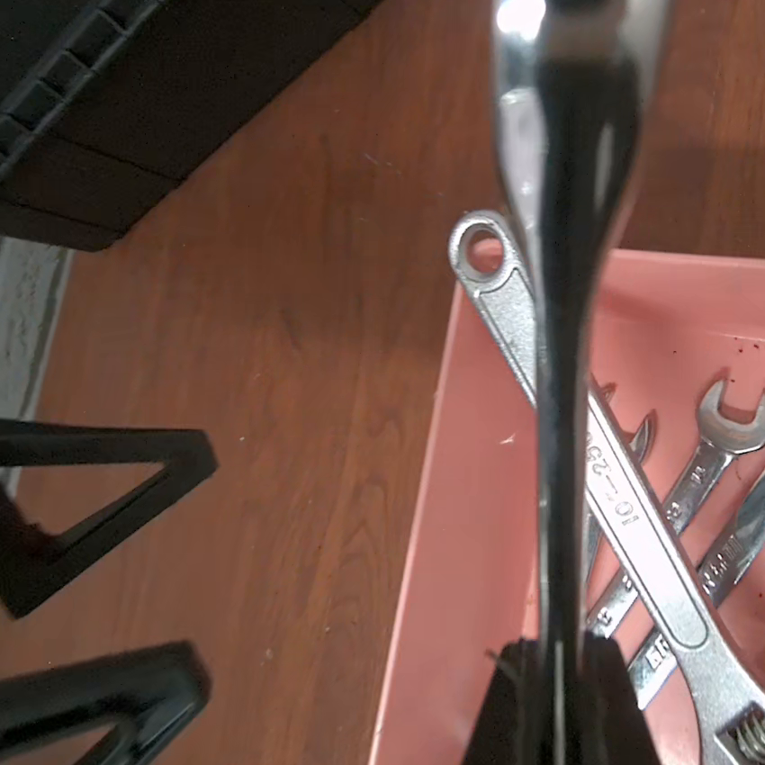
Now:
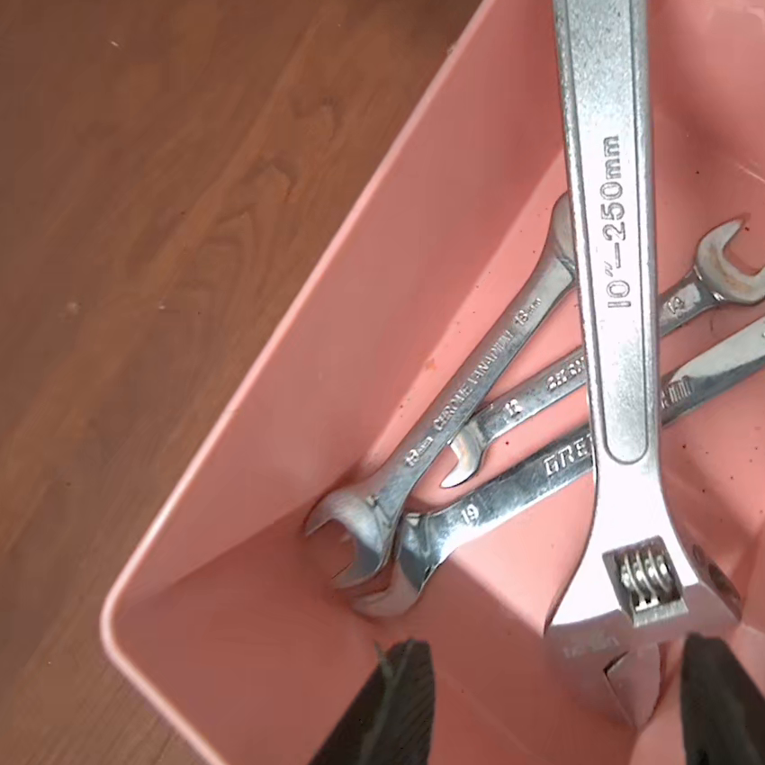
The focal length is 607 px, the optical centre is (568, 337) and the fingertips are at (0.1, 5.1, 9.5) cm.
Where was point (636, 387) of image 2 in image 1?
[675, 581]
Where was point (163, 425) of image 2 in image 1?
[355, 727]
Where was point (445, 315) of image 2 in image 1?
[525, 557]
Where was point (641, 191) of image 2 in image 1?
[605, 430]
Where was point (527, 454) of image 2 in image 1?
[633, 651]
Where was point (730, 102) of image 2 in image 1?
[662, 300]
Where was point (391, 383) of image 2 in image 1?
[506, 629]
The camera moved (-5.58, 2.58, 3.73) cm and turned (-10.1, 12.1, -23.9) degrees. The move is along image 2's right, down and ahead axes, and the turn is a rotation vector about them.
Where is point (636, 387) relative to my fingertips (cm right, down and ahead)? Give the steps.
Match in image 1: (675, 581)
Lens distortion: small
With the camera's turn undone = (675, 581) rotated by (10.1, -12.1, 23.9) degrees = (466, 462)
Disparity in x = 466 - 636 = -170 px
Pixels from centre = 466 - 568 = -102 px
Depth = (focal length * move right - pixels from centre * move ahead) / disparity = (607 * (-5.58) - (-102) * 3.73) / (-170) = (-3387.06 - (-380.46)) / (-170) = -3006.6 / (-170) = 17.7 cm
Right of the camera = (x - centre x) * depth / focal length = (636 - 568) * 17.7 / 607 = 2.0 cm
Down from the camera = (y - centre y) * depth / focal length = (387 - 337) * 17.7 / 607 = 1.5 cm
From the fingertips = (right, down, depth) - fingertips = (2.0, 1.5, 17.7) - (0.1, 5.1, 9.5) = (1.9, -3.6, 8.2) cm
Would the fingertips close on that exact spot? no
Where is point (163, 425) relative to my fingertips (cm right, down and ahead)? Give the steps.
Match in image 1: (355, 727)
Lens distortion: small, but non-square pixels can throw off triangulation
Depth by eye ≈ 26.5 cm
Right of the camera ≈ -17.7 cm
Down from the camera ≈ 3.6 cm
From the fingertips = (right, down, depth) - fingertips = (-17.7, 3.6, 26.5) - (0.1, 5.1, 9.5) = (-17.8, -1.5, 17.0) cm
Would the fingertips close on that exact spot? no
